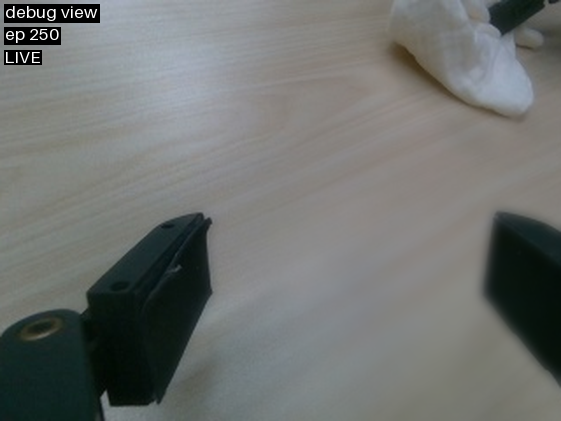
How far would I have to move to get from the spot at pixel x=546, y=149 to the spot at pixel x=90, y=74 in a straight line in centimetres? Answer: Roughly 25.9 centimeters.
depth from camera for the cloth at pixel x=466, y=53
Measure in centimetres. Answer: It's 22.8 centimeters away.
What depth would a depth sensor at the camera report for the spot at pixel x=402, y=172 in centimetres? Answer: Roughly 18.7 centimeters.
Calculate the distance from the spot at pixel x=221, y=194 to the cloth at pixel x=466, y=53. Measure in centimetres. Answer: About 18.0 centimeters apart.
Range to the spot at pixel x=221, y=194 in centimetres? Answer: Maybe 16.3 centimeters.
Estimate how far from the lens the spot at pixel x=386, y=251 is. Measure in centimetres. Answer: 15.6 centimeters.
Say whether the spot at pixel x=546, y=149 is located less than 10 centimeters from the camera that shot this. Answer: No
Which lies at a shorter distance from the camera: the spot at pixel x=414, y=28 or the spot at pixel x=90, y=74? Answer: The spot at pixel x=90, y=74, by the look of it.
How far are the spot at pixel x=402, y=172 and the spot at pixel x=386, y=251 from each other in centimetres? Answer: I get 5.0 centimeters.
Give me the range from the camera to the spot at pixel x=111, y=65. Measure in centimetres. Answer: Maybe 20.5 centimeters.
